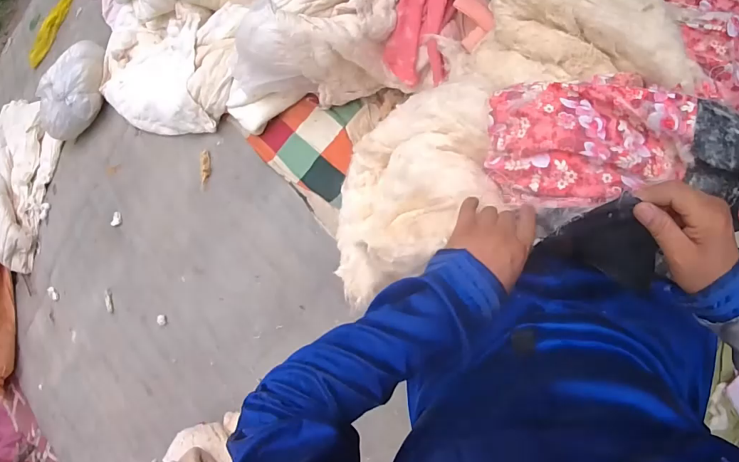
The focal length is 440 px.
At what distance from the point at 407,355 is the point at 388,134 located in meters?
0.348

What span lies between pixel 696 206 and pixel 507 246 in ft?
0.701

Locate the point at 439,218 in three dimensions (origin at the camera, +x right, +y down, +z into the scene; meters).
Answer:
(0.086, -0.015, 0.530)

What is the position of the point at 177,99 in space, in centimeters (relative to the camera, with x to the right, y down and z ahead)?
(-60.9, -39.4, 121.8)

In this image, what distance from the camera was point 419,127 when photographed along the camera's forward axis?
611mm

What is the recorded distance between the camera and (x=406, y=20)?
0.900 m

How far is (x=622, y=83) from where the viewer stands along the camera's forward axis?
45.9 centimetres

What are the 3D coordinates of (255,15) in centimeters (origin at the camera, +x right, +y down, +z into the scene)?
(-30.7, -52.6, 97.5)

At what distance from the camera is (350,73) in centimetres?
104.0

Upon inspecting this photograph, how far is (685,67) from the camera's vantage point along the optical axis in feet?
1.373

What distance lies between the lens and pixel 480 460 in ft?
0.922

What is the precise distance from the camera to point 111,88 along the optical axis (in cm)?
142.8

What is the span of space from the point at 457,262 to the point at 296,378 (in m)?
0.207

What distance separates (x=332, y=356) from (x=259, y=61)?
0.848 meters

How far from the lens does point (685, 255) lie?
0.291 m

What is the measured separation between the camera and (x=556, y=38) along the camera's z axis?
0.516 meters
